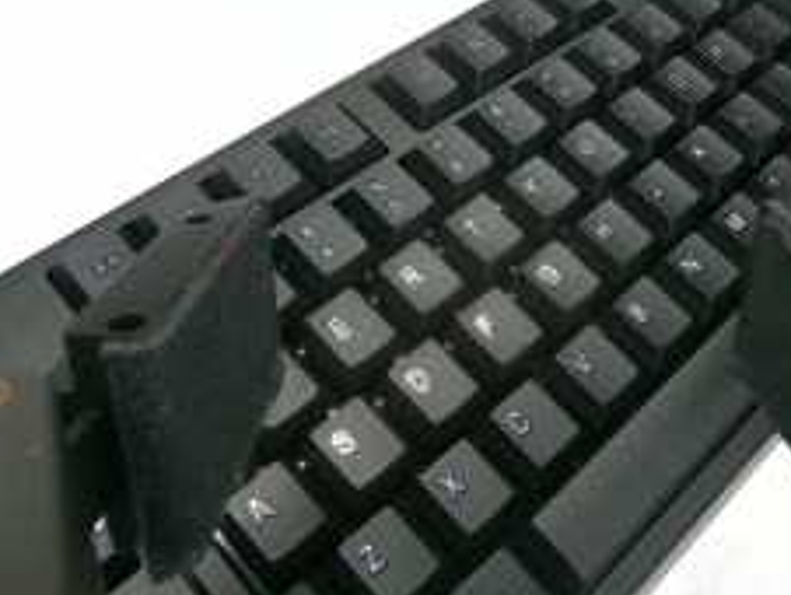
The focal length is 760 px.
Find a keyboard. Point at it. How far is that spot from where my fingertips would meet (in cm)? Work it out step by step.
Where the fingertips would meet: pixel (492, 289), depth ~ 10.8 cm
Keyboard: pixel (750, 54), depth ~ 21.0 cm
Ahead = object depth - fingertip depth = 21.0 - 10.8 = 10.2 cm
Right of the fingertips ~ 7.6 cm
Down from the fingertips ~ -7.0 cm
Distance = sqrt(ahead**2 + right**2 + down**2) = sqrt(10.2**2 + 7.6**2 + (-7.0)**2) = 14.5 cm
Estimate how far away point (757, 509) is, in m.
0.165
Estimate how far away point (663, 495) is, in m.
0.146
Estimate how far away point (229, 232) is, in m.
0.098
